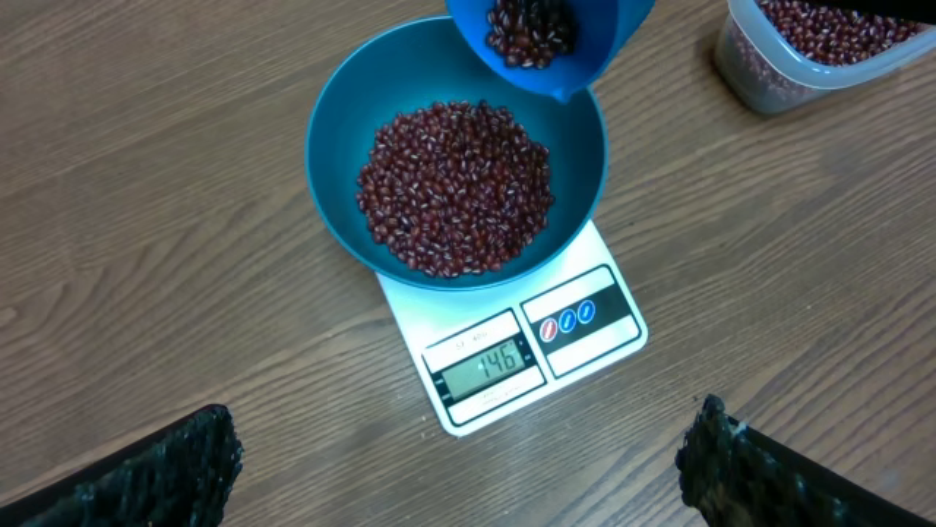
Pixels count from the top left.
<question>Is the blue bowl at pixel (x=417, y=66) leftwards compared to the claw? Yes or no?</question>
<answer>yes</answer>
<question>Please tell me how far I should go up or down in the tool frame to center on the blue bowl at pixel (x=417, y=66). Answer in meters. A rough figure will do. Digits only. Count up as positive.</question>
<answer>0.05</answer>
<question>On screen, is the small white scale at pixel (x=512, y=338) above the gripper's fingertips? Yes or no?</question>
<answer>yes</answer>
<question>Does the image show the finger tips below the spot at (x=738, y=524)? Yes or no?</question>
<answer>no</answer>
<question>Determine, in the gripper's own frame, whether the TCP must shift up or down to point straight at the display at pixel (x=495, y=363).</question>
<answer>down</answer>
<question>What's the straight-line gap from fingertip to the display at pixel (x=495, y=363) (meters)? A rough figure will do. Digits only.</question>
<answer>0.23</answer>
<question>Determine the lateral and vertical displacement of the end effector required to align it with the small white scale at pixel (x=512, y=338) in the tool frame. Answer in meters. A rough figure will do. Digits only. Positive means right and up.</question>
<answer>0.03, -0.11</answer>
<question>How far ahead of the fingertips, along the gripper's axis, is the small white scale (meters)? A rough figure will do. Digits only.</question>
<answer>0.19</answer>
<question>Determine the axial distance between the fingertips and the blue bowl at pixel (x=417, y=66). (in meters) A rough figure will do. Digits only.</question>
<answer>0.26</answer>
